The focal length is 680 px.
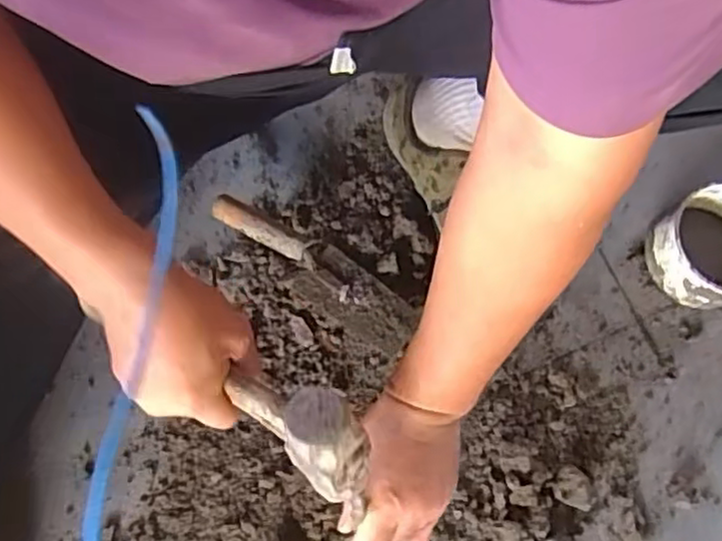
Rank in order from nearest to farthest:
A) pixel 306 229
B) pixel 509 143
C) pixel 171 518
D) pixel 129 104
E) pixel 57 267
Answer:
pixel 509 143
pixel 57 267
pixel 129 104
pixel 171 518
pixel 306 229

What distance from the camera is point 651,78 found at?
0.983ft

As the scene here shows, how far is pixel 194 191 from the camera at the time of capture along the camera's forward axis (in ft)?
2.308

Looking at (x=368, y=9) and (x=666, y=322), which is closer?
(x=368, y=9)

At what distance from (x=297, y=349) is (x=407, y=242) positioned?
154mm

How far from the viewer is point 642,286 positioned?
2.312ft

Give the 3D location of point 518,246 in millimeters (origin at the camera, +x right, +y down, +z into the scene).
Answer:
(88, -14, 382)

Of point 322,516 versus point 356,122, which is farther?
point 356,122

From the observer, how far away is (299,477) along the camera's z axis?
64.1 cm

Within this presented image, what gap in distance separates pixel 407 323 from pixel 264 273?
0.500ft

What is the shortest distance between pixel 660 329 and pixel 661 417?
0.087 meters

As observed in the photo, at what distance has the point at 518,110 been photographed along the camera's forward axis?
34.8 centimetres

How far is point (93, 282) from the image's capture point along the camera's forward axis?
0.423 meters

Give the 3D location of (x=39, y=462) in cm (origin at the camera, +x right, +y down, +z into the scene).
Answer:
(-30.8, 18.4, 64.0)

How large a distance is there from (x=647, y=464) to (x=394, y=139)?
1.312 ft

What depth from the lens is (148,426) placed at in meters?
0.645

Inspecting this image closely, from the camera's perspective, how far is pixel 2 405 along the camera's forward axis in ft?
1.636

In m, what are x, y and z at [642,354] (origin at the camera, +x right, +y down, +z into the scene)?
(0.280, 0.084, 0.688)

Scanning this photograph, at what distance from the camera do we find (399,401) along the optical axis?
0.505 m

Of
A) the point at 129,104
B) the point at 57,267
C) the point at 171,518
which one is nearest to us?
the point at 57,267

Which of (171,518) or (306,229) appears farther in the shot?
(306,229)

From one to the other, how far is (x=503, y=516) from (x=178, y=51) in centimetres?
49.6

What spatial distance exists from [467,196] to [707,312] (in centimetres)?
41.3
